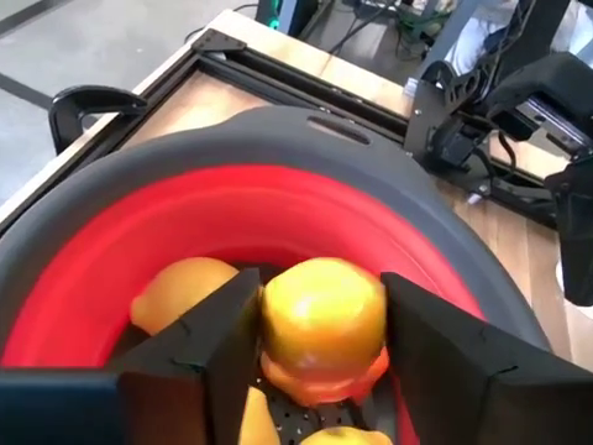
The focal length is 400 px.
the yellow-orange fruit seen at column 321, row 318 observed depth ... 8.5 cm
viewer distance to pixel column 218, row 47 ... 55.6 cm
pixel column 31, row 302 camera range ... 12.6 cm
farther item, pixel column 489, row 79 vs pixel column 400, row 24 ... pixel column 400, row 24
